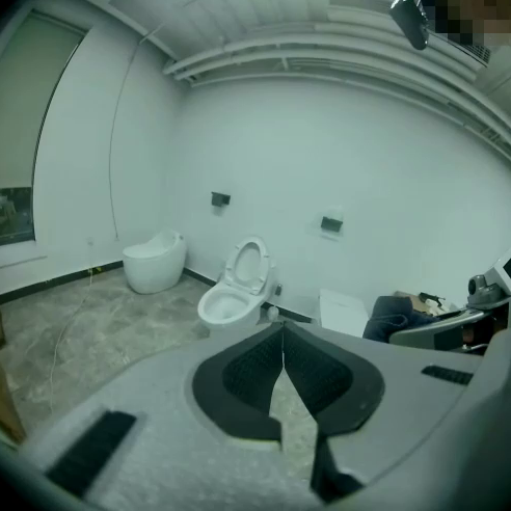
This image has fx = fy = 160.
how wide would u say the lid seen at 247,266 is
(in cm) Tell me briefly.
roughly 34 centimeters
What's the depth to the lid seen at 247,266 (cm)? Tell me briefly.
127 centimeters.
